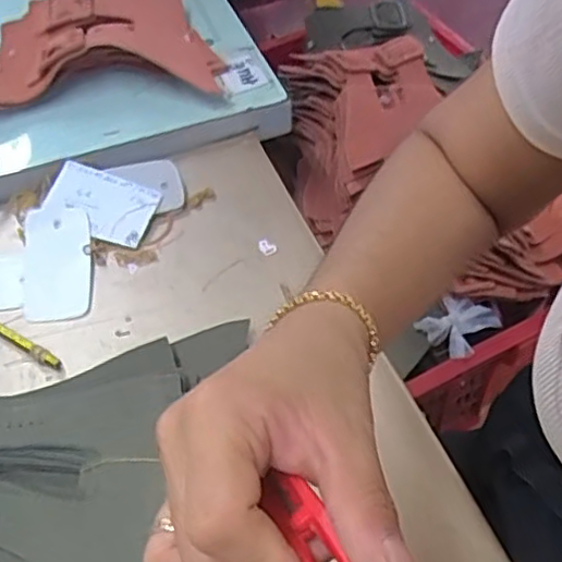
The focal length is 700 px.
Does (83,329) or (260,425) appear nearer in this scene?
(260,425)

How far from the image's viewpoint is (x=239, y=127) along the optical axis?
65.8cm

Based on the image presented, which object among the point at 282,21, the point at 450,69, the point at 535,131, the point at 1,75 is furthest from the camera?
the point at 282,21

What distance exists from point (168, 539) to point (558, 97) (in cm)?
23.8

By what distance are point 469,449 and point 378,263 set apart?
286 mm

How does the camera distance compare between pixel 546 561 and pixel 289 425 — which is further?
pixel 546 561

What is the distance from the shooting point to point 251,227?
1.954 ft

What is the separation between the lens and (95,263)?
1.865 feet

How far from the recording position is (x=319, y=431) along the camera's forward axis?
0.712 feet

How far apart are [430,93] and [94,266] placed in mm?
432

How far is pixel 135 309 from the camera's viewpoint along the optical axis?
1.783 ft

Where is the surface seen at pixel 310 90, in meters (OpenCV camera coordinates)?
(0.035, -0.222, 0.848)

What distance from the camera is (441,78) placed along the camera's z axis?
96.8 centimetres

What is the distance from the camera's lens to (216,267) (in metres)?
0.569

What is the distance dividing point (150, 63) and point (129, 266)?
21.2cm

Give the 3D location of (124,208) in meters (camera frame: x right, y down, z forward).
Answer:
(-0.132, -0.060, 0.595)

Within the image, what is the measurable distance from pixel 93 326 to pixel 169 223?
114mm

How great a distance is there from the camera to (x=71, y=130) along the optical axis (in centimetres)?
63.7

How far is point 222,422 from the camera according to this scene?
206 millimetres

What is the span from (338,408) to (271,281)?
33.8cm

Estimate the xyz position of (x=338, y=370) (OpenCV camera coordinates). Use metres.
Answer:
(0.020, 0.031, 0.240)

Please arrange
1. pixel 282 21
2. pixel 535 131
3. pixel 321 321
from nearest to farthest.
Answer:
1. pixel 321 321
2. pixel 535 131
3. pixel 282 21
